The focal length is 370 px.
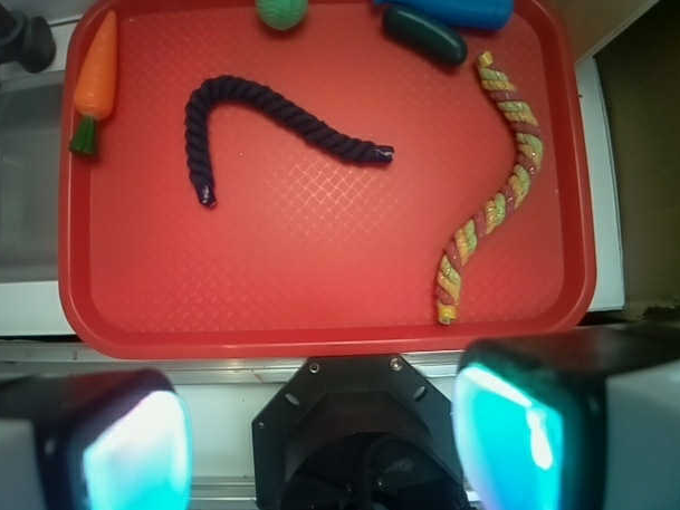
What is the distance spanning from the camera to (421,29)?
0.275 meters

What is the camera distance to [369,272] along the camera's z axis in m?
0.278

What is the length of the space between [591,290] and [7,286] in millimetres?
463

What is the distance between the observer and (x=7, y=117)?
0.281m

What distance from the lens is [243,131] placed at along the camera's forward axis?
27.9 centimetres

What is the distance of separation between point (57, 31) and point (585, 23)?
429 millimetres

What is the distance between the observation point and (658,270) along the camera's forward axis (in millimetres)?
268

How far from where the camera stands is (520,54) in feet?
0.967

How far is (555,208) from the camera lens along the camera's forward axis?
0.955ft

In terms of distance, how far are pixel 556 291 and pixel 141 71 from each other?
36.9 cm

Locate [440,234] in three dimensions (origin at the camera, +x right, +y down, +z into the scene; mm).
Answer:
(76, -15, 283)

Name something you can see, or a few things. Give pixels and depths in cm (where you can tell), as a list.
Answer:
- tray [299,259]: 27.6 cm
- multicolored rope [511,192]

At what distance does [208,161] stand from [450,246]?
0.192 m

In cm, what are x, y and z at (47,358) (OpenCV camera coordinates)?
(-23.5, 8.3, 27.1)

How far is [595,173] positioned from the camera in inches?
11.71
